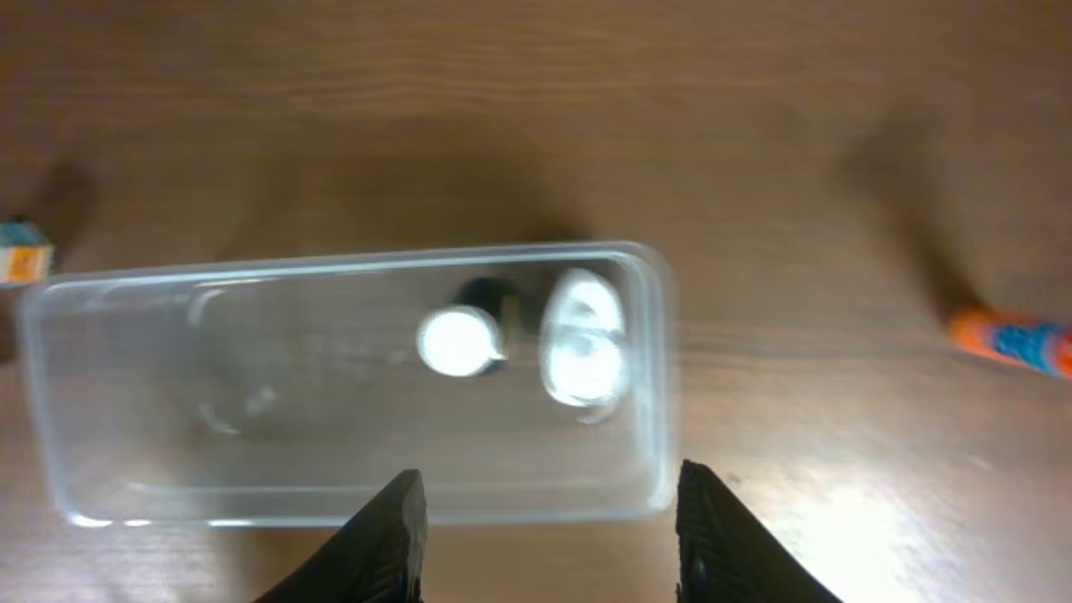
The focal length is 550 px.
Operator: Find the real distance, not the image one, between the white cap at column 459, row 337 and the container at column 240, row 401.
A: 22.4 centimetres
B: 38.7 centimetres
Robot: A: 22.4 centimetres
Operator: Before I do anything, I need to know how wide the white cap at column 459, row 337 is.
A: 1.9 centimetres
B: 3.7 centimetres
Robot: B: 3.7 centimetres
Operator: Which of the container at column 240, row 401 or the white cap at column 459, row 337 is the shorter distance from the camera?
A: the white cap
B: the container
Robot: A: the white cap
